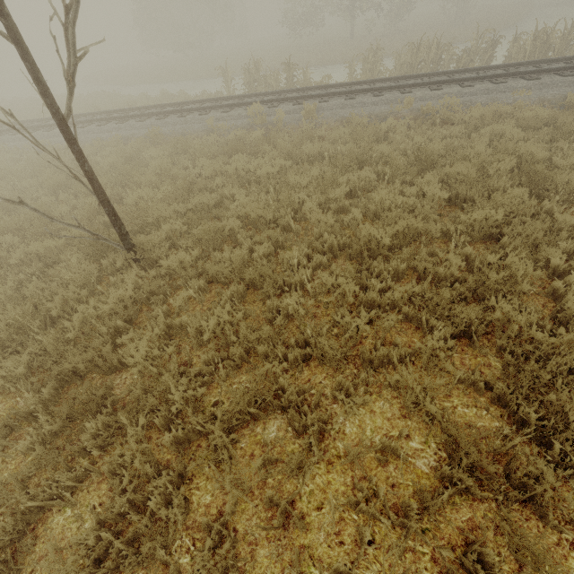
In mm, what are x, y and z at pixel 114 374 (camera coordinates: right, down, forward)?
(-2418, 1225, 4020)

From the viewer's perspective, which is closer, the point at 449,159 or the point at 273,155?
the point at 449,159

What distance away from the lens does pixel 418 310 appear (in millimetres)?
4164

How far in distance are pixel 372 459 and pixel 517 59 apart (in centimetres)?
1856

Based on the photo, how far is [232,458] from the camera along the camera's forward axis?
2799mm

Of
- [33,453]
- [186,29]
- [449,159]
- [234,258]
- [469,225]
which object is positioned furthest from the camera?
[186,29]

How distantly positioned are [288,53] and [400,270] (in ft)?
102

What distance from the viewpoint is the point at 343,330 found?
12.5ft

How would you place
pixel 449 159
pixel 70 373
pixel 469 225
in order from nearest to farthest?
1. pixel 70 373
2. pixel 469 225
3. pixel 449 159

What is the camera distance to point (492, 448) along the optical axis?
276cm

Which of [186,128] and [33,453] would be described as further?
[186,128]

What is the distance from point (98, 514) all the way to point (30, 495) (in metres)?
0.70

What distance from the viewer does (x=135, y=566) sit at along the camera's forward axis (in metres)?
2.20

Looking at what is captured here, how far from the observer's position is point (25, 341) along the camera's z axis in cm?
436

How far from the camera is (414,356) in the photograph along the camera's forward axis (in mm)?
3652

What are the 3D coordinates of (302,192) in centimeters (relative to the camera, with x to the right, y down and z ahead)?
(36, -218, 660)

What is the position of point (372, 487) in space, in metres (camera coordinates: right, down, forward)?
(0.81, 1.91, 2.73)

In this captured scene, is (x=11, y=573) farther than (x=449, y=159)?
No

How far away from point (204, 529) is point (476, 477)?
251cm

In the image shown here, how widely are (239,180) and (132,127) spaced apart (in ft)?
25.8

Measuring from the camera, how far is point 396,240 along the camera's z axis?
4945 mm

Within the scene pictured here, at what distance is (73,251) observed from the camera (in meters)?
5.75
